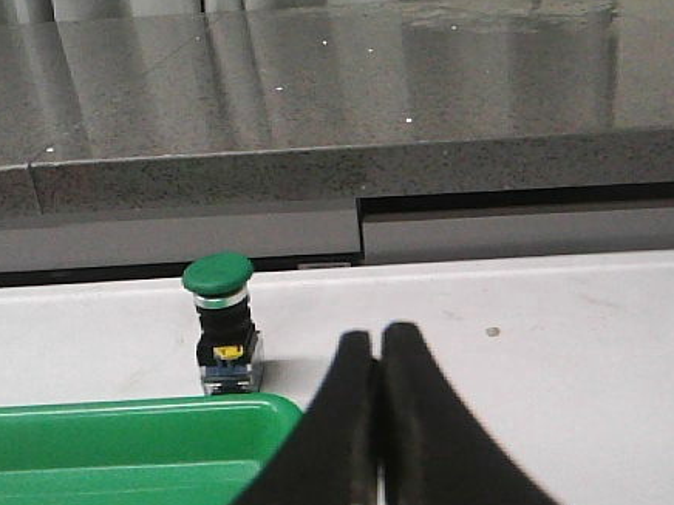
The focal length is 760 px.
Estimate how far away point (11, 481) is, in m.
0.386
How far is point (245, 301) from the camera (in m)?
0.419
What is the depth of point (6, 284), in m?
0.582
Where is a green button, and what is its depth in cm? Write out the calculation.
Location: (214, 275)
Edges: (182, 279), (253, 269)
Apparent span = √((253 - 182)² + (279 - 269)²) = 72 px
True span ≈ 3.8 cm
Distance = focal length · true span / apparent span = 760 · 3.8 / 72 = 40.1 cm
